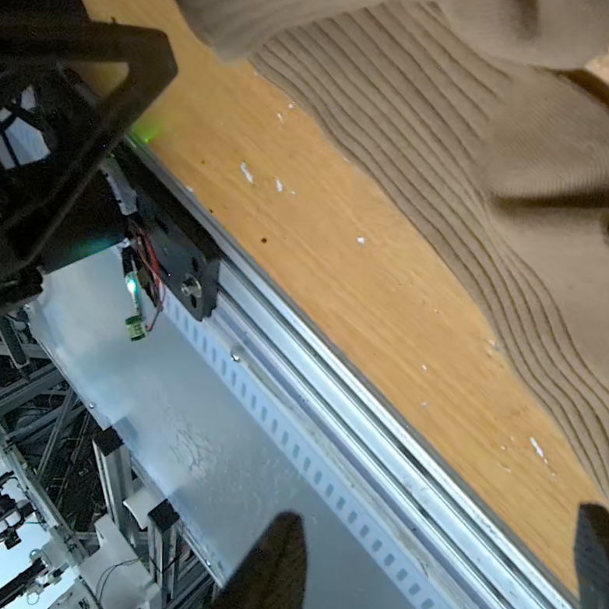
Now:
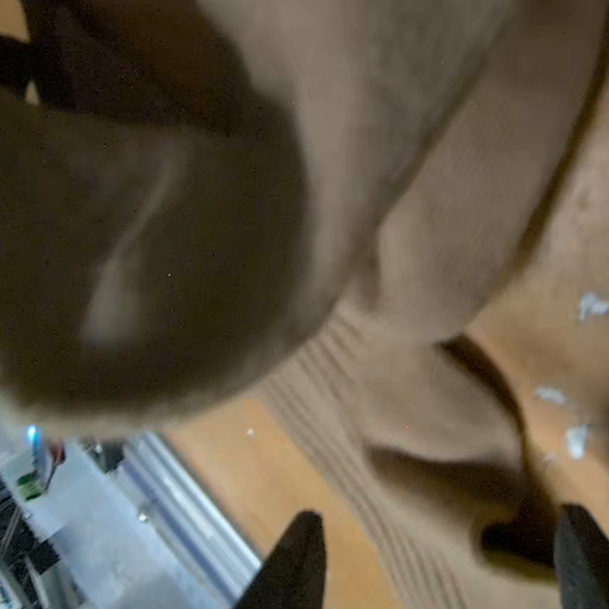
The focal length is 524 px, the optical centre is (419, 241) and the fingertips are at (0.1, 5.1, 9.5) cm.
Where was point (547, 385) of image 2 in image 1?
out of view
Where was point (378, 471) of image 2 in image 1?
[506, 213]
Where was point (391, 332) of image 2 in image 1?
[533, 75]
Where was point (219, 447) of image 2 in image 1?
[324, 265]
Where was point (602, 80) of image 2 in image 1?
out of view
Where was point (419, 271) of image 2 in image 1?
out of view
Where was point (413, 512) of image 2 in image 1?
[541, 232]
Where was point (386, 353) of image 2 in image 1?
[523, 103]
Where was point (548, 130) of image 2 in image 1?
out of view
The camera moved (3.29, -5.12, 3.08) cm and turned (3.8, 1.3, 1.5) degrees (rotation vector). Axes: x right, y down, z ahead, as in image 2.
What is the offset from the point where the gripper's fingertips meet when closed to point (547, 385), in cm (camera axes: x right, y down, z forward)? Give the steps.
Same point in image 1: out of view, so can't triangulate
Estimated depth: about 10.3 cm
Right of the camera: about 2.5 cm
Down from the camera: about 2.6 cm
Offset = (right, down, depth) - fingertips = (2.5, 2.6, 10.3) - (0.1, 5.1, 9.5) = (2.4, -2.5, 0.8) cm
Is that point where the fingertips would close? no
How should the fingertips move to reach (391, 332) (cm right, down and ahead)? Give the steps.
Same point in image 1: (533, 75)
Lens distortion: small, but non-square pixels can throw off triangulation
Estimated depth: about 11.3 cm
Right of the camera: about -0.6 cm
Down from the camera: about 1.8 cm
Offset = (right, down, depth) - fingertips = (-0.6, 1.8, 11.3) - (0.1, 5.1, 9.5) = (-0.7, -3.3, 1.8) cm
Is that point where the fingertips would close? no
